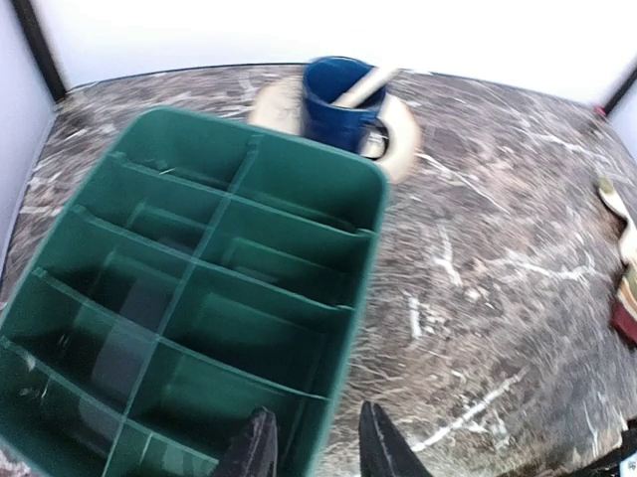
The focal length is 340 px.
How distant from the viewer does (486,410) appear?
0.257 meters

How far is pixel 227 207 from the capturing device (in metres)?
0.259

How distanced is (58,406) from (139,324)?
0.112m

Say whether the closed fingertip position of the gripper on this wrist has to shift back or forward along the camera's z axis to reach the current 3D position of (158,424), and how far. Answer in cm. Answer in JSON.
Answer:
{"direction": "forward", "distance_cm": 11.5}

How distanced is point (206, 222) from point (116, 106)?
0.835ft

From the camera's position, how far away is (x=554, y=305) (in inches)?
12.46

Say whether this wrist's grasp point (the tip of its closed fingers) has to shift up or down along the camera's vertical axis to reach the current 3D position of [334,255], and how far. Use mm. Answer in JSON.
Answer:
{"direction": "up", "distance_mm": 39}

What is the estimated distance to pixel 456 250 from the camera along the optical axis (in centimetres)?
33.6

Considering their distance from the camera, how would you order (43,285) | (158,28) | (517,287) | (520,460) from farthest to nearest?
(158,28)
(517,287)
(520,460)
(43,285)

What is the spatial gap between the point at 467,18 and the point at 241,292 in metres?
0.525

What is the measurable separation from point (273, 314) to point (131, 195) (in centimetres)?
17.6

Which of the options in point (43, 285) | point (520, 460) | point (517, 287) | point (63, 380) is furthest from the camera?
point (517, 287)

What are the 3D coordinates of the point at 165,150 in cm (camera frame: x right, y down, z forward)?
(-14.7, -9.1, 32.1)

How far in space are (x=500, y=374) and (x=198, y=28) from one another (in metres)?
0.564

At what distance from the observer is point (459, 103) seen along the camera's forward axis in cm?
46.9

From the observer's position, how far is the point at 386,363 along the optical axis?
10.79 inches

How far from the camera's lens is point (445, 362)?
278 mm

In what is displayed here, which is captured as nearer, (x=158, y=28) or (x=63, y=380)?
(x=63, y=380)

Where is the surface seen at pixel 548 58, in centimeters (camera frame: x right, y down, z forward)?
(46.7, -35.6, 48.9)

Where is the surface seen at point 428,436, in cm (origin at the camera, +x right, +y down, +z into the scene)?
(10.0, 16.7, 24.5)

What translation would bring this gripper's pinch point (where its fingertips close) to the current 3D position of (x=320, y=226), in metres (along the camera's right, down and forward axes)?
(0.006, -0.062, 0.163)

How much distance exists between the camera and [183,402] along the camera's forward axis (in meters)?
0.238

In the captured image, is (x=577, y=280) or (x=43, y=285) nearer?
(x=43, y=285)

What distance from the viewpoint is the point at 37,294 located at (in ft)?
0.660

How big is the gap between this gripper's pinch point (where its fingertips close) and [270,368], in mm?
182

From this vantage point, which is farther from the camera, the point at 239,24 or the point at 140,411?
the point at 239,24

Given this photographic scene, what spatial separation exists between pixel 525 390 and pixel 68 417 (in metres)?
0.421
